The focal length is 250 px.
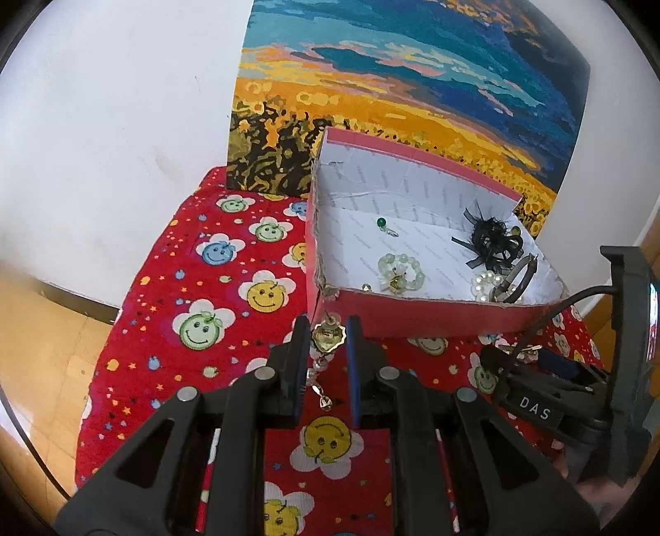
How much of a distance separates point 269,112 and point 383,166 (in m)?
0.130

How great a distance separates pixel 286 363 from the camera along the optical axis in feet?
0.279

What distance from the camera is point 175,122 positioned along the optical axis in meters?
0.255

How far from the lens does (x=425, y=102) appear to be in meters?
0.217

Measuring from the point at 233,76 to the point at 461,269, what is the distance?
34.1 centimetres

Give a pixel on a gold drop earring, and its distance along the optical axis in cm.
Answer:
[328, 336], 12.1 cm

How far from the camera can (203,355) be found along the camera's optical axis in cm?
13.0

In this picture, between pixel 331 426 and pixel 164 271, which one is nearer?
pixel 331 426

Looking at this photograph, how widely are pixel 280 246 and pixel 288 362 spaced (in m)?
0.139

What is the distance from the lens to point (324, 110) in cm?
22.4

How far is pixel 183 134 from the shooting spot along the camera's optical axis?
26.7cm

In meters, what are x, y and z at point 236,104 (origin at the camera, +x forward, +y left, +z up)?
(0.212, 0.092, 0.163)

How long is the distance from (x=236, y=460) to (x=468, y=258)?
11.39 inches

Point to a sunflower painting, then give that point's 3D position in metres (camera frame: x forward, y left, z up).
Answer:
[413, 83], at (0.204, -0.091, 0.188)

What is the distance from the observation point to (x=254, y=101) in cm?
21.2

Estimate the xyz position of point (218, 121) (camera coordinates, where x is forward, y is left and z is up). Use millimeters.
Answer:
(262, 136, 178)

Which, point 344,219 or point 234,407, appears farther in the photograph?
point 344,219

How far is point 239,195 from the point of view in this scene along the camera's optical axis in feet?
0.864

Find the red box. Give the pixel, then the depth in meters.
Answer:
(413, 322), 0.152 meters

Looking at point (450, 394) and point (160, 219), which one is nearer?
point (450, 394)
